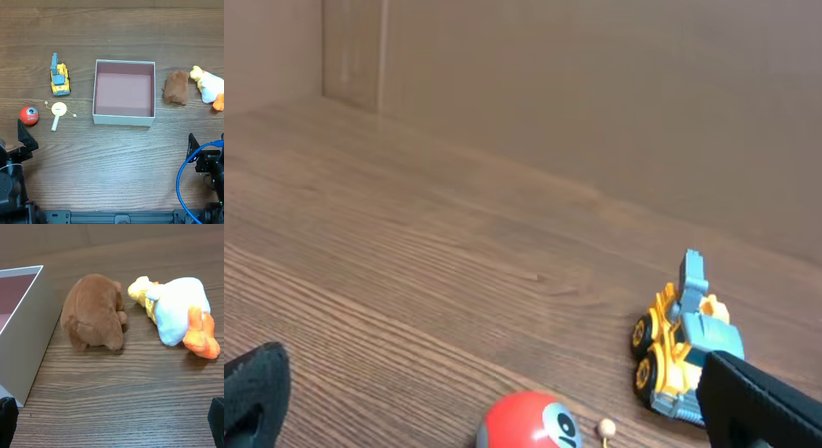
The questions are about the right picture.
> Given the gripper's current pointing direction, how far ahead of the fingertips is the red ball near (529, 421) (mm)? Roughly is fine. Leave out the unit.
75
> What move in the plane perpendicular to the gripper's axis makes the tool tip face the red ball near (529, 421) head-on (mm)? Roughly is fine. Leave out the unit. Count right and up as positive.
[17, -116]
